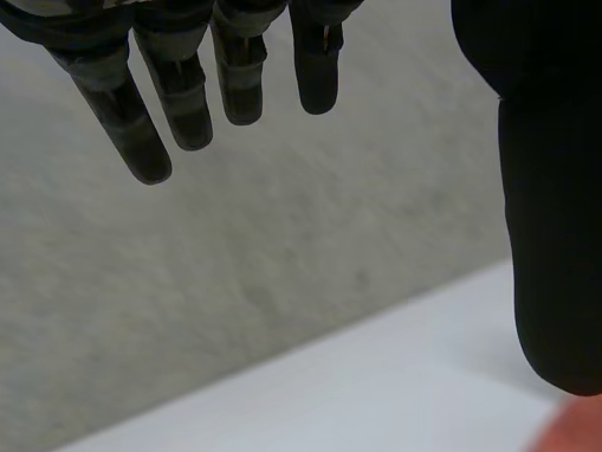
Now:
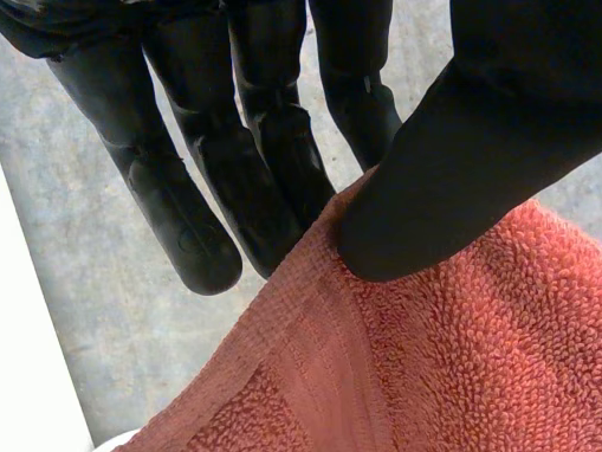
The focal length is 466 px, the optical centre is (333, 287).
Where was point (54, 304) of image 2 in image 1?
out of view
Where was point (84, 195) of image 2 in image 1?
out of view
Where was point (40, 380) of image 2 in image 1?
out of view
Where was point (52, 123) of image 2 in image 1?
out of view
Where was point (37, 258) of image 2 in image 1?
out of view
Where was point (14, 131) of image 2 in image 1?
out of view
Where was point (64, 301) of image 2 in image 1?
out of view
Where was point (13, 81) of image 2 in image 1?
out of view
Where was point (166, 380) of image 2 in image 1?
out of view
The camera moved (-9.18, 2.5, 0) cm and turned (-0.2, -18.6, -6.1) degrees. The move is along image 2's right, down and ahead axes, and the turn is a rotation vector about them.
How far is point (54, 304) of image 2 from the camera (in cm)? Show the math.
Match in image 1: out of view, so can't triangulate
Depth by eye ≈ 64.6 cm
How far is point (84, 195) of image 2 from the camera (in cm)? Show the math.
Match in image 1: out of view, so can't triangulate
Depth by eye ≈ 63.1 cm
